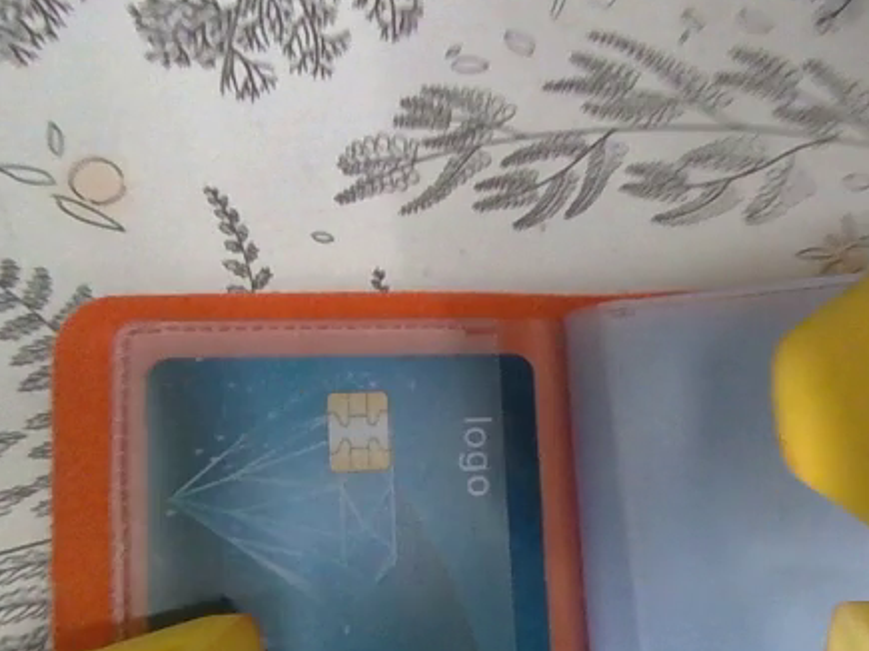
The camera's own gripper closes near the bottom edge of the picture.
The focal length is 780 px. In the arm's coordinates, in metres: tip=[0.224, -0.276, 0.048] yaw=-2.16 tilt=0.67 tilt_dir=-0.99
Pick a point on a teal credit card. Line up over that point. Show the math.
Teal credit card: at (346, 544)
Where the gripper would land: (513, 627)
Offset right in the picture ~ -0.022 m
Offset up in the picture ~ 0.012 m
Picture right, in the arm's axes = (cos(yaw), sin(yaw)) = (cos(-2.16), sin(-2.16)) = (-0.556, -0.831)
Picture up, in the arm's axes = (-sin(yaw), cos(yaw)) = (0.831, -0.556)
Move = offset right * picture right + offset up * picture up = -0.022 * (-0.556, -0.831) + 0.012 * (0.831, -0.556) = (0.022, 0.012) m
New position = tip + move = (0.224, -0.276) + (0.022, 0.012) = (0.246, -0.264) m
Distance to move = sqrt(0.022**2 + 0.012**2) = 0.025 m
Lined up before the move (within 0.02 m)? 0.025 >= 0.02, so no
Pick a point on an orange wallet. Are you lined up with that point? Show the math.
Orange wallet: at (86, 462)
Where the gripper would land: (513, 627)
Offset right in the picture ~ -0.056 m
Offset up in the picture ~ 0.023 m
Picture right, in the arm's axes = (cos(yaw), sin(yaw)) = (cos(-2.16), sin(-2.16)) = (-0.556, -0.831)
Picture up, in the arm's axes = (-sin(yaw), cos(yaw)) = (0.831, -0.556)
Move = offset right * picture right + offset up * picture up = -0.056 * (-0.556, -0.831) + 0.023 * (0.831, -0.556) = (0.050, 0.034) m
New position = tip + move = (0.224, -0.276) + (0.050, 0.034) = (0.274, -0.242) m
Distance to move = sqrt(0.050**2 + 0.034**2) = 0.060 m
Lined up (within 0.02 m)? 0.060 >= 0.02, so no
